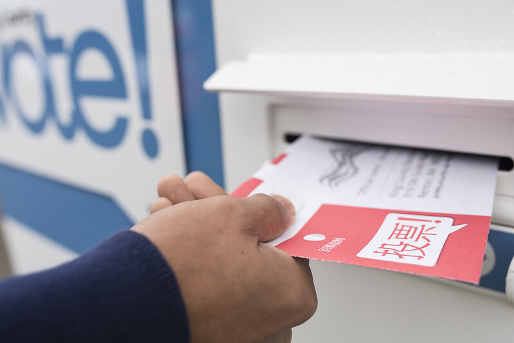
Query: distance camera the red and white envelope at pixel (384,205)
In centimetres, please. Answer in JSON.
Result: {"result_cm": 25.8}
